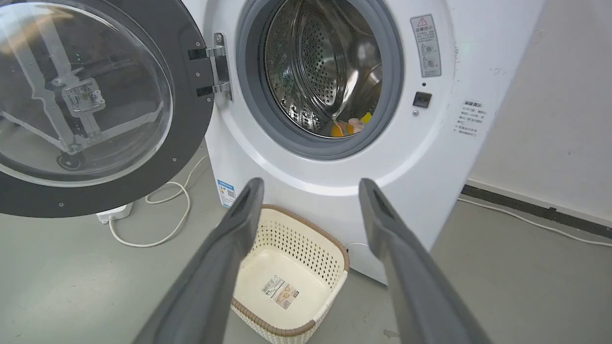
viewer distance to the surface at (189, 130) (inches) = 20.4
the surface at (454, 232) minus the surface at (322, 196) depth (inches) = 8.9
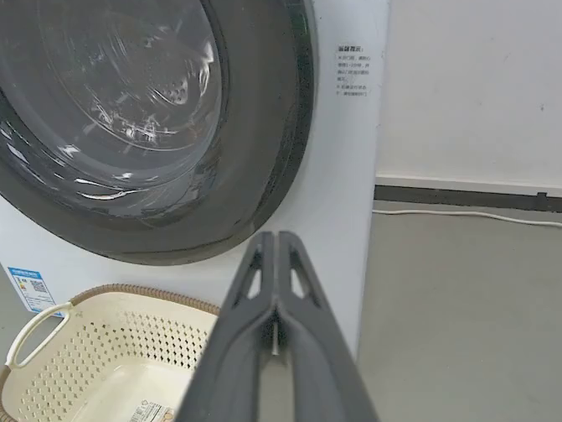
viewer distance to the surface at (282, 177) (inches) = 16.5
the surface at (478, 153) minus the surface at (5, 55) depth (inches) = 18.1
